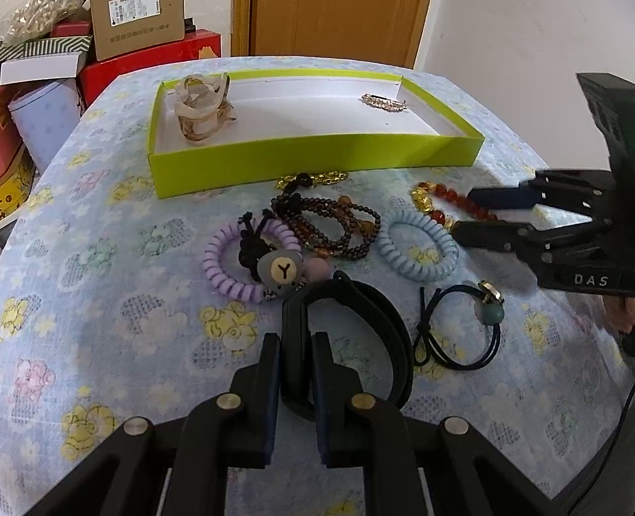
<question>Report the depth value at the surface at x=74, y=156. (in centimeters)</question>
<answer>19.8 cm</answer>
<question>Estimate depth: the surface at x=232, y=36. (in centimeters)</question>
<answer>77.7 cm</answer>
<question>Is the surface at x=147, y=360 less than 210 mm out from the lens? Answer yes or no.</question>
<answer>yes</answer>
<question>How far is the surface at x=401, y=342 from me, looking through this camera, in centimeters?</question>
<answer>12.2 cm</answer>
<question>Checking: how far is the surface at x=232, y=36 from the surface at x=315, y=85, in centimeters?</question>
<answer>77.0 cm</answer>
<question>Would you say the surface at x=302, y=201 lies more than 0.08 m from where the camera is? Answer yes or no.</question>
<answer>yes</answer>
